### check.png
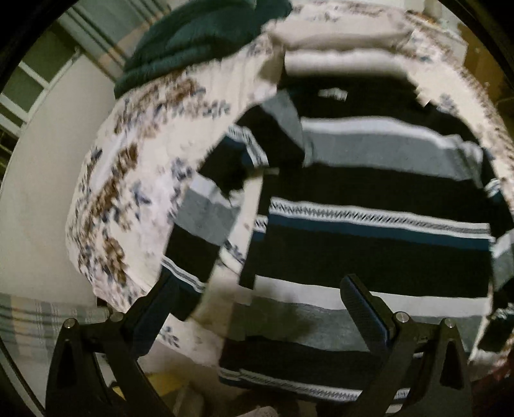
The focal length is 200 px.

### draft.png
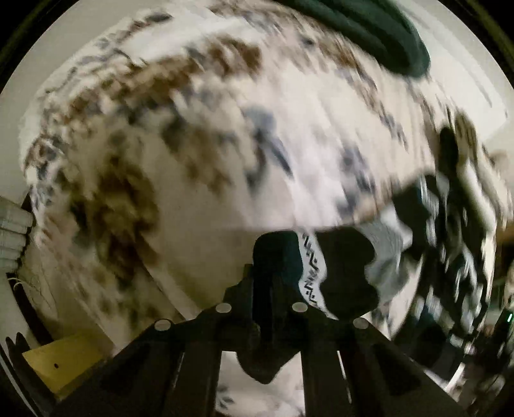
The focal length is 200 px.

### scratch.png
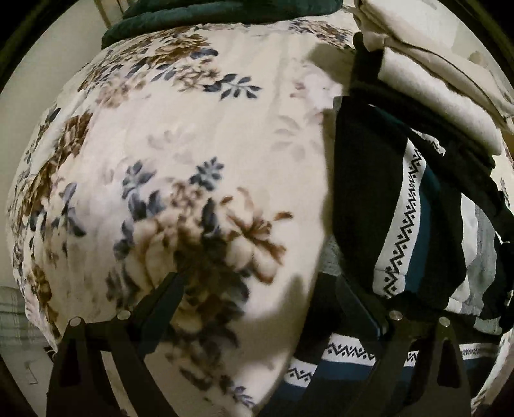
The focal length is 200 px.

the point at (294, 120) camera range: 0.195 meters
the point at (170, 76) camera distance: 0.235 meters
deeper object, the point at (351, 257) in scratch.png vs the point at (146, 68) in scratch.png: The point at (146, 68) in scratch.png
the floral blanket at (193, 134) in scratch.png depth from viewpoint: 0.195 meters
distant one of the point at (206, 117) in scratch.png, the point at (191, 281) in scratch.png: The point at (206, 117) in scratch.png
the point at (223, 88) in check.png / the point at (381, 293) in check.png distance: 0.560 meters
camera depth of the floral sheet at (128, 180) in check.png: 0.432 meters
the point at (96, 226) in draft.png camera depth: 0.142 meters
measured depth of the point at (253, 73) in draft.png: 0.210 meters
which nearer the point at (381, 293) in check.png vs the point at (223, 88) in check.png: The point at (381, 293) in check.png
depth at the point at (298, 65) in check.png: 0.291 meters
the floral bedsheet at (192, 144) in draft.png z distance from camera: 0.174 meters
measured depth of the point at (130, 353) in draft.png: 0.044 meters
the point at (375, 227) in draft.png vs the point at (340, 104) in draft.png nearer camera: The point at (375, 227) in draft.png
